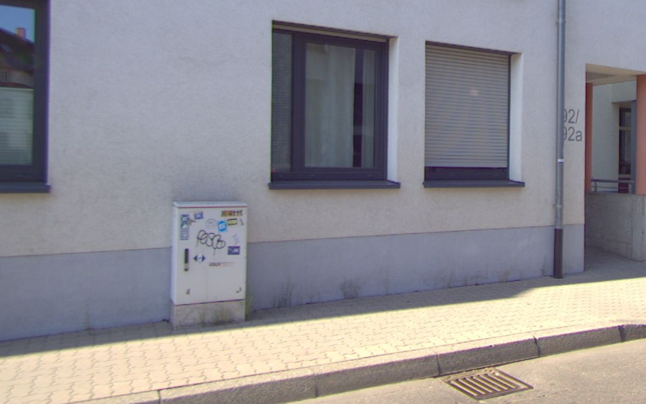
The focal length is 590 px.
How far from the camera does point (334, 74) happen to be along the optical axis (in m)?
6.50

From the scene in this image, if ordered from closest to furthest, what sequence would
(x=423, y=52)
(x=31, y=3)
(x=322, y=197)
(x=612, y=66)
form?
(x=31, y=3), (x=322, y=197), (x=423, y=52), (x=612, y=66)

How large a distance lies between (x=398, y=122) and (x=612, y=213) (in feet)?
14.3

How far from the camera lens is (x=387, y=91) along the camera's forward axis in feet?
21.0

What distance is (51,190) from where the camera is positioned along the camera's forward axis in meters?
5.22

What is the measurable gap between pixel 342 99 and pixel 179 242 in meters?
2.40

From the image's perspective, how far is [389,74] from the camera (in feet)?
20.8

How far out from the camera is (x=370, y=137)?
6.53 meters

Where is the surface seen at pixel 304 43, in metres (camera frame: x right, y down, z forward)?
(-0.19, -1.63, 6.31)

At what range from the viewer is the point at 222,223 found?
5399mm

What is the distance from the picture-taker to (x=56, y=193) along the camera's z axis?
17.2 ft

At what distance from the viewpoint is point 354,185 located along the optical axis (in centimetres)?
620

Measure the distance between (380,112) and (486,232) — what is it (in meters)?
1.92

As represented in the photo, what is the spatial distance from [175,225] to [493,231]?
365cm

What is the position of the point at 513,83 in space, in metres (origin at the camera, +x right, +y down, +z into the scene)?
(2.38, -1.42, 7.02)

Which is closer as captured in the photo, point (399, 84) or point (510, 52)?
point (399, 84)

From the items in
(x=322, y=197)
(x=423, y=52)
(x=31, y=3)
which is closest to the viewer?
(x=31, y=3)

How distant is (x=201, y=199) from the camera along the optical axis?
5336mm

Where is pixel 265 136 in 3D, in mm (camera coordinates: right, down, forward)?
(-545, -616, 5832)

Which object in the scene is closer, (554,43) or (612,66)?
(554,43)

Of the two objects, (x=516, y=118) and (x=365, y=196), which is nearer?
(x=365, y=196)

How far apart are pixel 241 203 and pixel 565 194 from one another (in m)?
4.29

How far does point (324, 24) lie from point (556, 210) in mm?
3633
